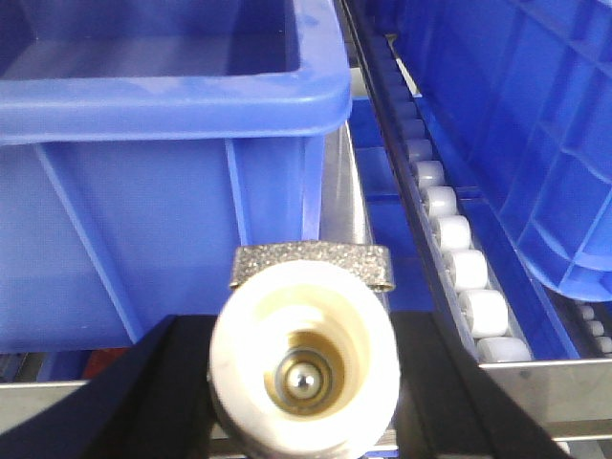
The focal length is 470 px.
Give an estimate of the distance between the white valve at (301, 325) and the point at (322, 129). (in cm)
7.8 centimetres
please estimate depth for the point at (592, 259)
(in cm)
25.9 centimetres
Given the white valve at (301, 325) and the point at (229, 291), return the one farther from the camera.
the point at (229, 291)
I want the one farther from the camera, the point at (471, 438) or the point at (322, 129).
the point at (322, 129)
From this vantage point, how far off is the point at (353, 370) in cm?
8.6 centimetres
